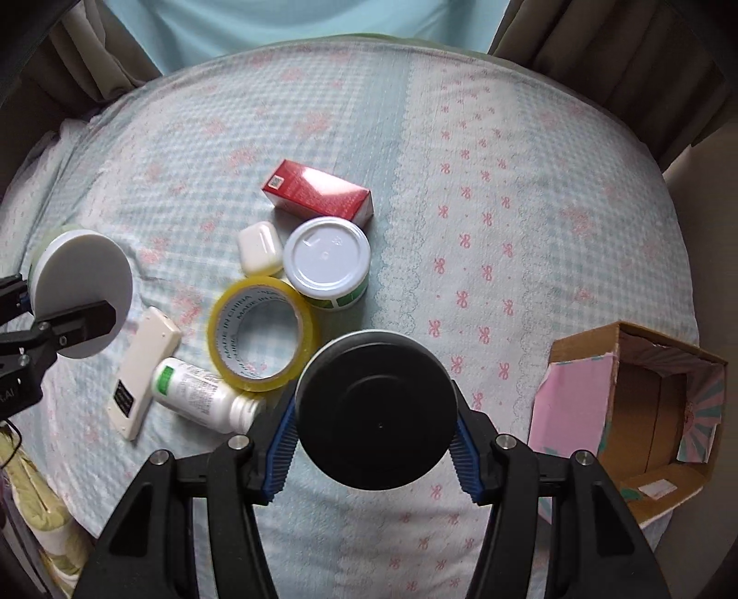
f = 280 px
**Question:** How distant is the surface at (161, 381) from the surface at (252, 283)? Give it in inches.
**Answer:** roughly 4.9 in

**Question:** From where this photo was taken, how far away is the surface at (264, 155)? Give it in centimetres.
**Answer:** Depth: 29.3 cm.

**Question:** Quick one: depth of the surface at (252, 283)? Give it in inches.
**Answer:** Its depth is about 8.8 in.

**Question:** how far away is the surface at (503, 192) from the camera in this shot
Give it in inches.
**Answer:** Around 10.9 in.

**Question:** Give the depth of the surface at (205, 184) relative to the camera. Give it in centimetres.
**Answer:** I'd estimate 28.7 cm.

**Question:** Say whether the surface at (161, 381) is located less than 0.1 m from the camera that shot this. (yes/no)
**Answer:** no

